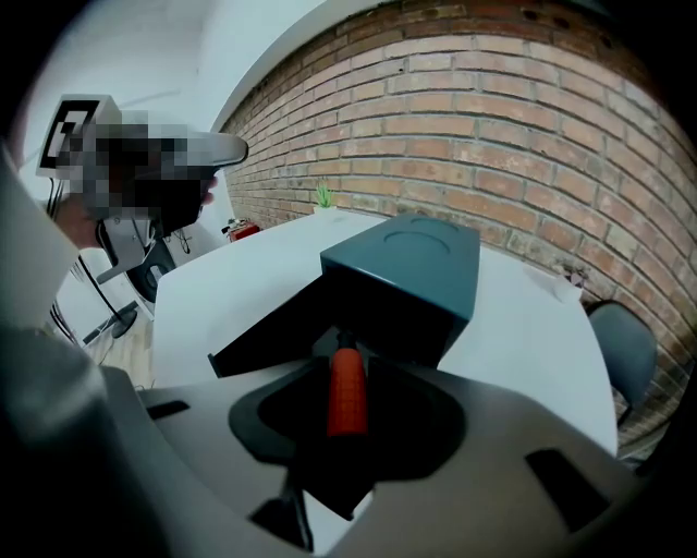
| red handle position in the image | [349, 389] |
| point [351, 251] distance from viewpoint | 0.173 m |
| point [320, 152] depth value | 0.522 m |
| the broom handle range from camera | Not in frame |
